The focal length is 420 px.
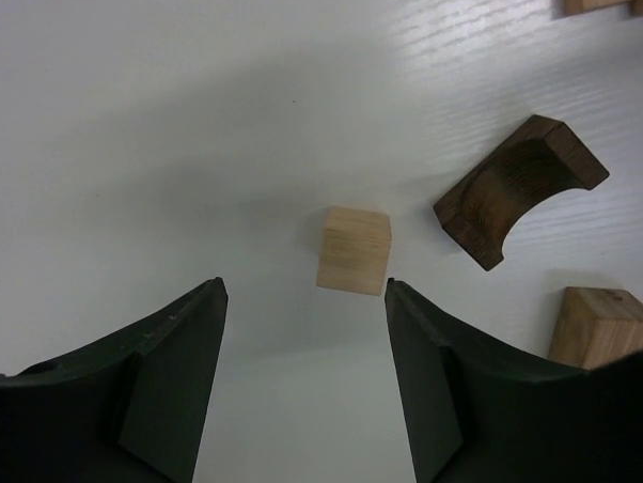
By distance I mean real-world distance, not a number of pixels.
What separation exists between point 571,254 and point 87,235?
0.251m

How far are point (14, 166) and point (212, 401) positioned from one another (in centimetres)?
17.3

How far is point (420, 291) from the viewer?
217 millimetres

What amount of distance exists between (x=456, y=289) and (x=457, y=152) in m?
0.070

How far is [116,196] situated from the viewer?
217 millimetres

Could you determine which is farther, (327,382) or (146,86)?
(327,382)

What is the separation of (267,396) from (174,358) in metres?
0.168

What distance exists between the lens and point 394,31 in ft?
0.567

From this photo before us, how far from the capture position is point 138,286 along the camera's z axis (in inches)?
9.32

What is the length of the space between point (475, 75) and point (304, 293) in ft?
0.436

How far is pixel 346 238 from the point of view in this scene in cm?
17.9

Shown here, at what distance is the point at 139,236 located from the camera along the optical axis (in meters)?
0.224

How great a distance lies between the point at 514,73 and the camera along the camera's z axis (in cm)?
17.3

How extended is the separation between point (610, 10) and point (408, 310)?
150 millimetres

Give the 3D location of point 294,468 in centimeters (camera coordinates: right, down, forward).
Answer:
(-1.8, 14.9, 27.6)

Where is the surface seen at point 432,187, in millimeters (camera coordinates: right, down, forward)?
(52, -25, 196)

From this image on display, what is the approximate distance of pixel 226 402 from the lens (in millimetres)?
261

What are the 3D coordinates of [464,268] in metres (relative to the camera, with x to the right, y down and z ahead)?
(0.071, 0.014, 0.209)

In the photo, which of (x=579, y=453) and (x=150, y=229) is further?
(x=150, y=229)

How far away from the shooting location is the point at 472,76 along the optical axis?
6.93 inches

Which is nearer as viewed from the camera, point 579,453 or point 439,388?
point 579,453

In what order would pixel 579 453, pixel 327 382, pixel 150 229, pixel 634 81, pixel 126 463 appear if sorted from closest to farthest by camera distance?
pixel 579 453, pixel 126 463, pixel 634 81, pixel 150 229, pixel 327 382

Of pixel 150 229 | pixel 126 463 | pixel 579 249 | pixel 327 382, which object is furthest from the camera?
pixel 327 382
